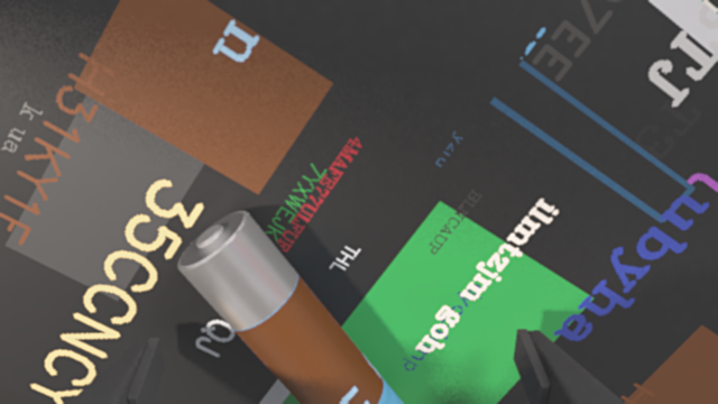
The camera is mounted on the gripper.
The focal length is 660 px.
Let me know the depth of the spot at (668, 320). (in inches) Return JSON.

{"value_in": 6.5}

So how far is the book at (365, 187) from the battery at (279, 315), in inches? Return JSON.

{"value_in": 1.3}

Depth to the book at (365, 187), please. (in inches) Return JSON.

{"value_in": 5.7}

depth from camera for the battery at (279, 315)
(in inches) Return JSON.

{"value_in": 5.4}

Find the distance between the spot at (154, 386) and the camera. (in inches) Return JSON.

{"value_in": 5.6}

What distance is the spot at (701, 394) from the camera at, in inches? Return JSON.

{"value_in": 6.9}

Work out how far the spot at (244, 95) is from the camera's viewpoint. (in inches) Return JSON.

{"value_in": 5.4}

